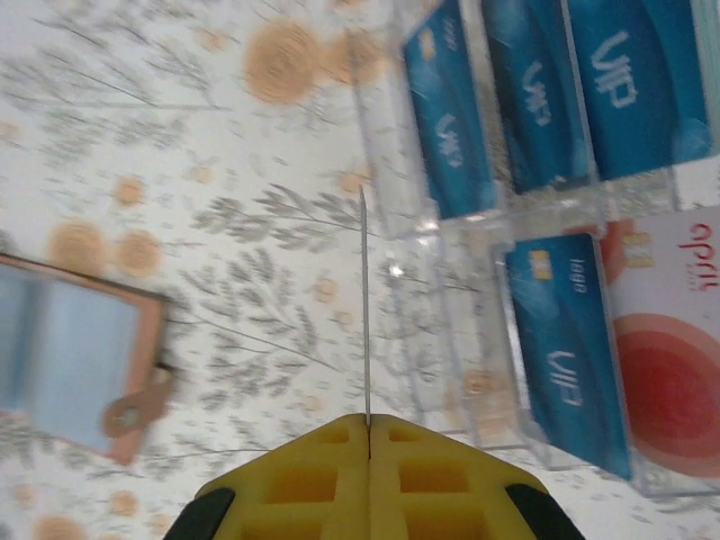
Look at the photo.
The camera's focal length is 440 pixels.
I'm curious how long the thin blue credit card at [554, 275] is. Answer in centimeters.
It's about 8.4 cm long.
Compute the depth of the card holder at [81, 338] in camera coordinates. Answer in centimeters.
26.4 cm or so.
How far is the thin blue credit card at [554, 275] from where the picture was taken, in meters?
That's 0.164 m.
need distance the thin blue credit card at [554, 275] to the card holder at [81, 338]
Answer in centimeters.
I'd say 26.5 cm.
